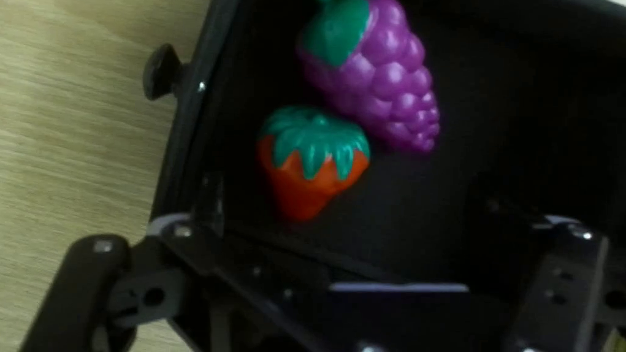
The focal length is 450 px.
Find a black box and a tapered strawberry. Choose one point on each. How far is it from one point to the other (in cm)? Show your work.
Black box: at (485, 100), depth ≈ 21.2 cm
Tapered strawberry: at (306, 168), depth ≈ 17.5 cm
Difference across the image ≈ 9.2 cm
Depth difference = 21.2 − 17.5 = 3.7 cm
Straight-line distance = √(difference across the image² + depth difference²) = √(9.2² + 3.7²) = 9.9 cm
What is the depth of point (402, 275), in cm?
22.3
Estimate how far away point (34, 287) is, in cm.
22.8
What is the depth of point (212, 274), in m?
0.09
